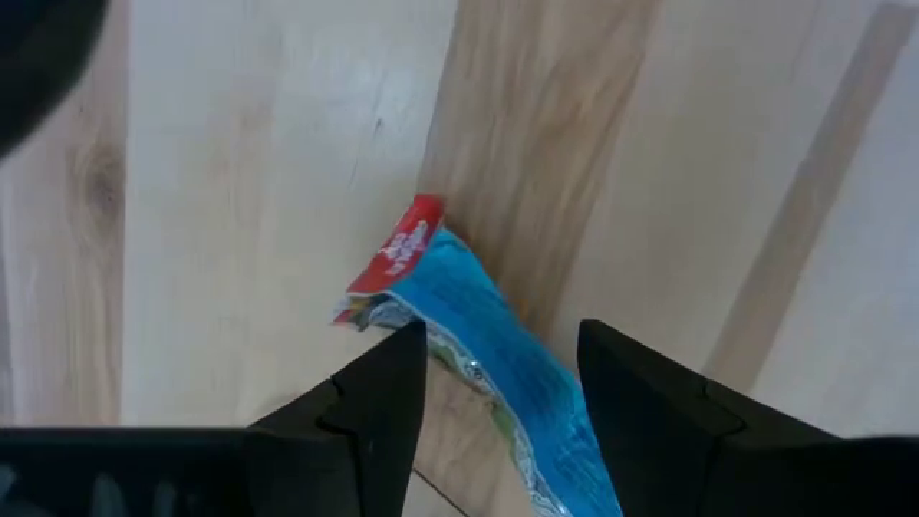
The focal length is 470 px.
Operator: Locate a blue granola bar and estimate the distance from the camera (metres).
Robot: (494, 358), 0.12 m
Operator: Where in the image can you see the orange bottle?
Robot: can't see any orange bottle
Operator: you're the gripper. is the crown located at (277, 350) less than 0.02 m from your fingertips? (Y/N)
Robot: not in frame
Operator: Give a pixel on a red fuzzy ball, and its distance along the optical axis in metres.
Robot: not found
